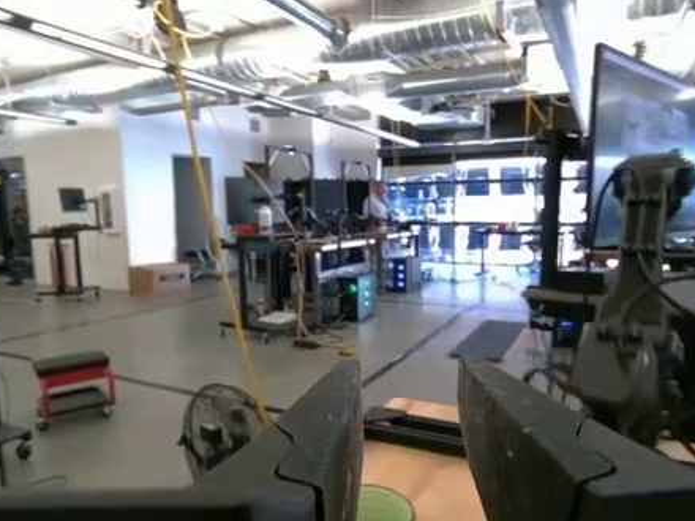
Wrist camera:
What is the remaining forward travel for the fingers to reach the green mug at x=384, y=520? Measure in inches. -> 9.6 in
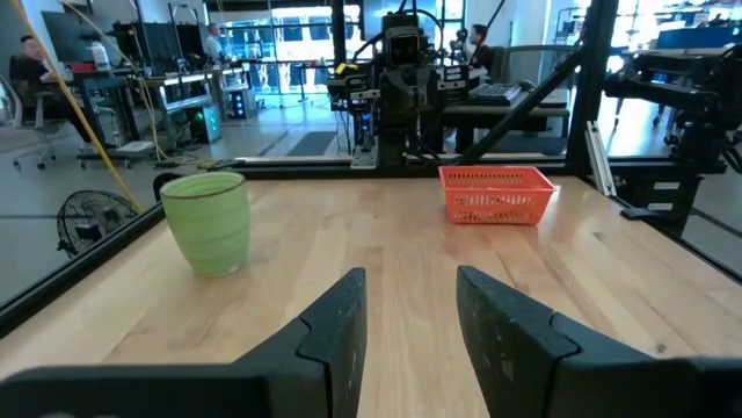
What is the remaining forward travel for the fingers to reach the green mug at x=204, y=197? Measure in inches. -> 10.3 in
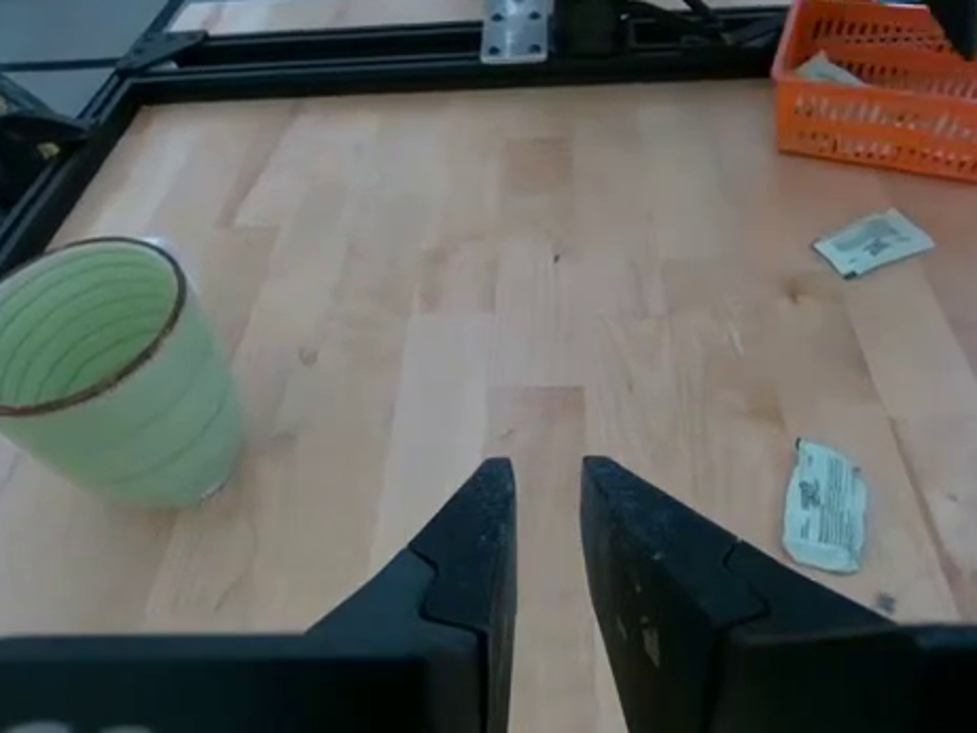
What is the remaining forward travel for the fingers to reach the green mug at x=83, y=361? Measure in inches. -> 7.2 in
